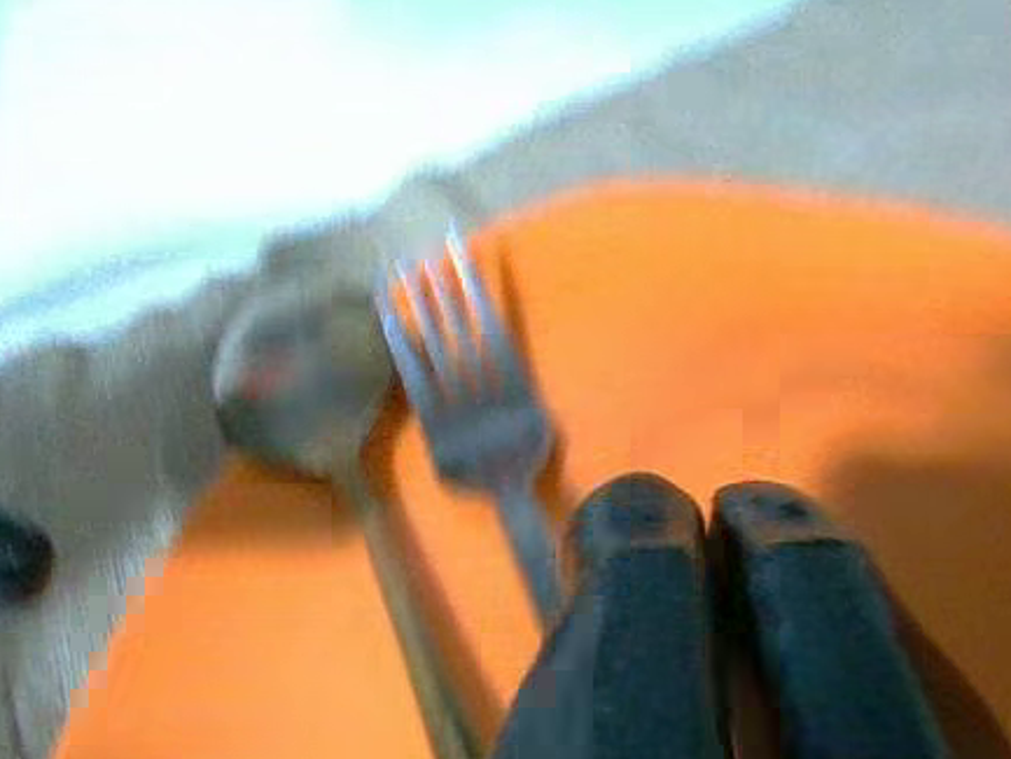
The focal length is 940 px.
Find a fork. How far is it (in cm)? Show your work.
Location: (470, 409)
Opposite edges: (431, 455), (547, 411)
Size in the image = sqrt((547 - 431)^2 + (455 - 411)^2) = 124 px
Real size ≈ 2.4 cm
Distance = focal length * real size / size in the image = 940 * 2.4 / 124 = 18.2 cm
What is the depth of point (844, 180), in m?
0.229
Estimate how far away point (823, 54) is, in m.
0.274
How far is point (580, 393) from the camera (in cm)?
18.8
